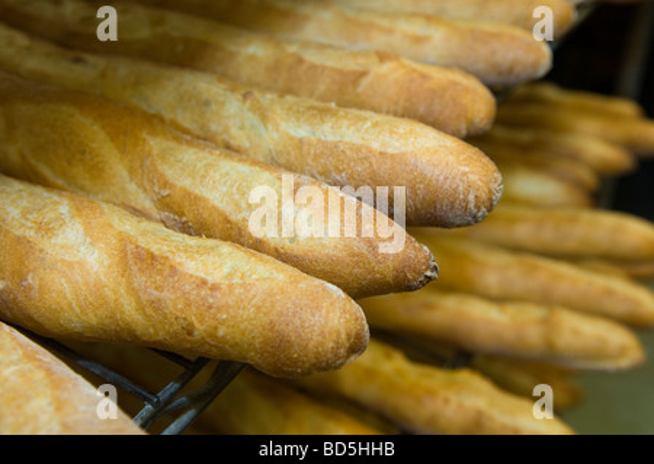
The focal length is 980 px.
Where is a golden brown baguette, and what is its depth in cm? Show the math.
Location: (506, 329)
Edges: (358, 300), (643, 349)
Apparent size = sqrt((643 - 358)^2 + (349 - 300)^2) = 289 px
Real size: about 28.0 cm
Depth = focal length * real size / apparent size = 980 * 28.0 / 289 = 94.9 cm
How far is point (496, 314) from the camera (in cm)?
94.7
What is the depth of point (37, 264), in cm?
66.1
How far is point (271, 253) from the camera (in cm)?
66.7
